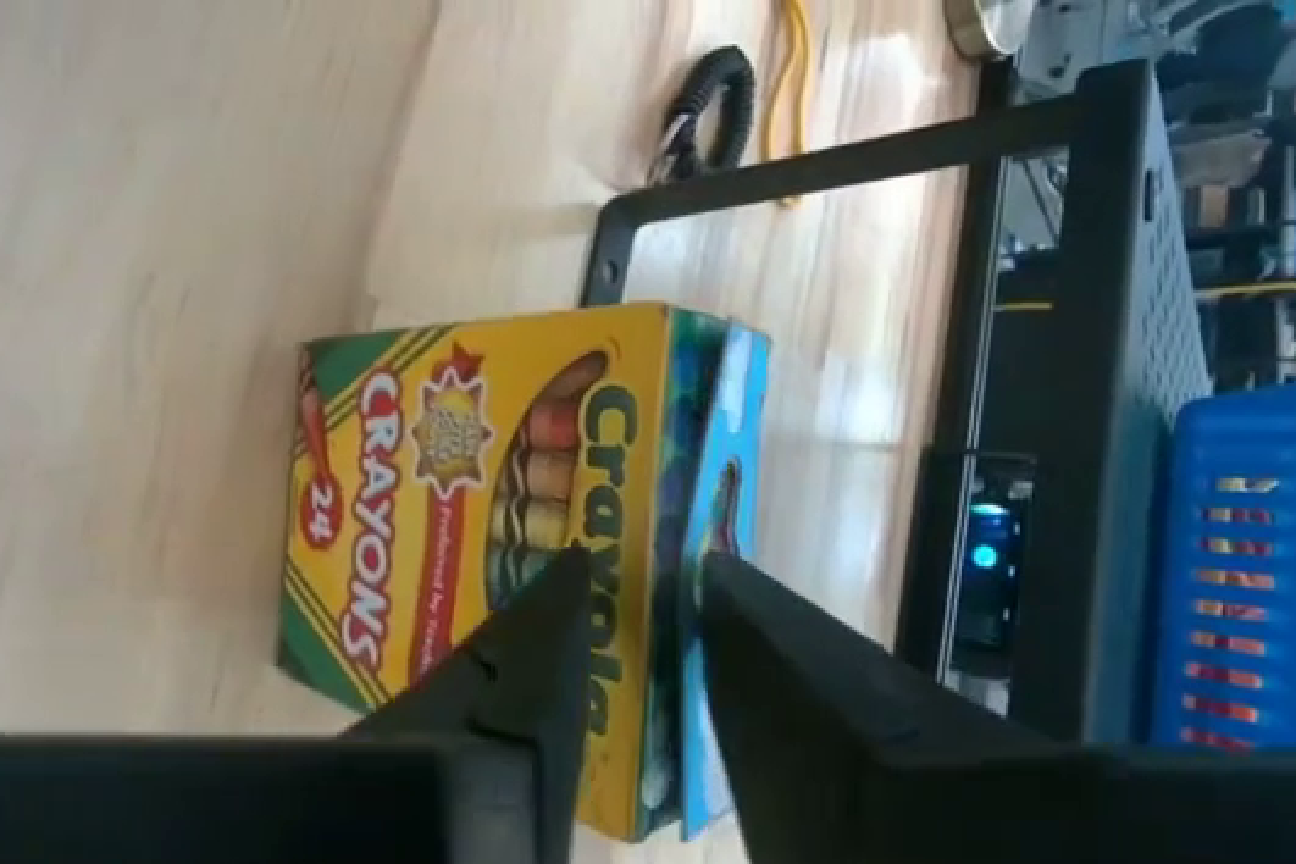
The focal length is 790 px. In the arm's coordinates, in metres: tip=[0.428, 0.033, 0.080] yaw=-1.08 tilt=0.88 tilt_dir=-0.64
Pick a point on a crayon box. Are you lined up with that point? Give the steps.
Crayon box: at (501, 440)
Where the gripper would land if it went straight down: (318, 522)
Error right in the picture ≈ -0.007 m (measured in the arm's xy plane; from this camera angle, the point appears right of the landing spot)
Error up in the picture ≈ 0.019 m
Picture right, in the arm's axes = (cos(yaw), sin(yaw)) = (cos(-1.08), sin(-1.08)) = (0.471, -0.882)
Picture up, in the arm's axes = (-sin(yaw), cos(yaw)) = (0.882, 0.471)
Move = error right · picture right + error up · picture up = -0.007 · (0.471, -0.882) + 0.019 · (0.882, 0.471) = (0.013, 0.015) m
New position = tip + move = (0.428, 0.033) + (0.013, 0.015) = (0.441, 0.048) m
Distance to move = √(0.013² + 0.015²) = 0.01985 m
Lined up (within 0.02 m)? 0.01985 < 0.02, so yes
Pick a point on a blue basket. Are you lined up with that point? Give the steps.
Blue basket: at (1265, 574)
Where the gripper would land if it went straight down: (318, 522)
Error right in the picture ≈ 0.135 m
Error up in the picture ≈ -0.010 m
Picture right, in the arm's axes = (cos(yaw), sin(yaw)) = (cos(-1.08), sin(-1.08)) = (0.471, -0.882)
Picture up, in the arm's axes = (-sin(yaw), cos(yaw)) = (0.882, 0.471)
Move = error right · picture right + error up · picture up = 0.135 · (0.471, -0.882) + (-0.010) · (0.882, 0.471) = (0.055, -0.124) m
New position = tip + move = (0.428, 0.033) + (0.055, -0.124) = (0.483, -0.091) m
Distance to move = √(0.055² + (-0.124)²) = 0.136 m
Lined up (within 0.02 m)? 0.136 ≥ 0.02, so no
